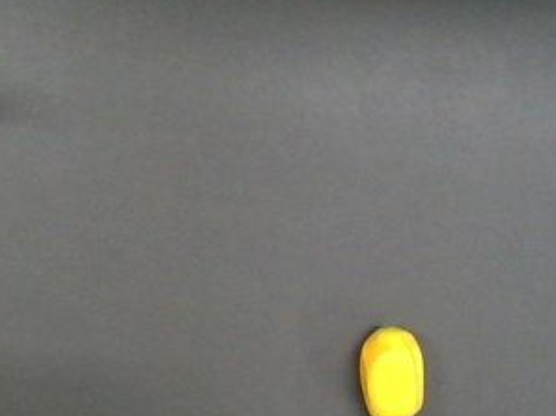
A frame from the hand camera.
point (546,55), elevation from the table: 0.000 m
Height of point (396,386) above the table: 0.040 m
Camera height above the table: 0.604 m
